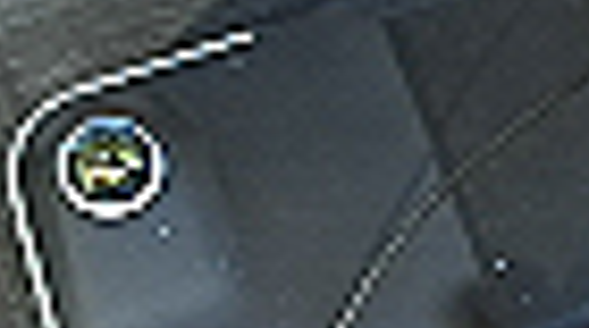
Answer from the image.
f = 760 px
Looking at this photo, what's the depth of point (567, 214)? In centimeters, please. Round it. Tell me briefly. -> Point (567, 214) sits about 45 centimeters away.
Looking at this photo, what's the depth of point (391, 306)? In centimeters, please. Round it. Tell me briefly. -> Point (391, 306) sits about 41 centimeters away.
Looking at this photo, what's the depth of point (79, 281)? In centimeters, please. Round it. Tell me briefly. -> Point (79, 281) sits about 42 centimeters away.
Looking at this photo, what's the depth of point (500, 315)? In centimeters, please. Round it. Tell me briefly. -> Point (500, 315) sits about 39 centimeters away.
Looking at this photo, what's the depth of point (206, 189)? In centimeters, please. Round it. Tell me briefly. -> Point (206, 189) sits about 43 centimeters away.
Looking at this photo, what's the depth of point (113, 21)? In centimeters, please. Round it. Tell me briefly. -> Point (113, 21) sits about 74 centimeters away.
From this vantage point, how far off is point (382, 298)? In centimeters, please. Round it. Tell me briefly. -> Estimated at 41 centimeters.
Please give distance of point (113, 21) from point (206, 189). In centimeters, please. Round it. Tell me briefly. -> roughly 35 centimeters
